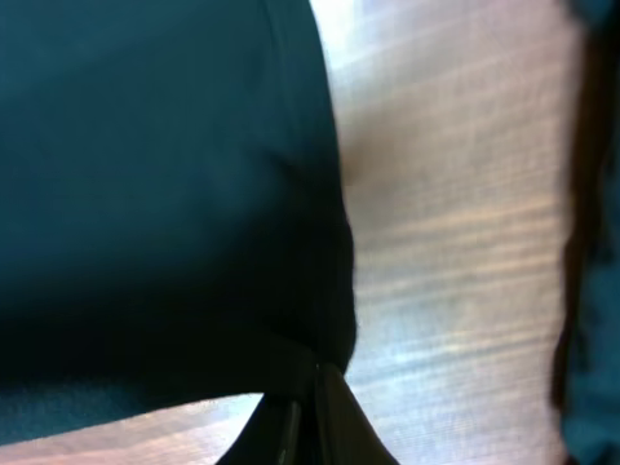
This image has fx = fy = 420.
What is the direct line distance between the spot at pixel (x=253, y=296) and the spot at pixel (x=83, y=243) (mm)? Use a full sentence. The spot at pixel (x=253, y=296) and the spot at pixel (x=83, y=243) sit about 87 mm from each other.
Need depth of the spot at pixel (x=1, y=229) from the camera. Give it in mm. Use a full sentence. The photo places the spot at pixel (x=1, y=229) at a depth of 201 mm.
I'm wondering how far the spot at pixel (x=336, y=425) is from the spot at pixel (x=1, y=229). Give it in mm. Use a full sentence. The segment joining the spot at pixel (x=1, y=229) and the spot at pixel (x=336, y=425) has a length of 209 mm.
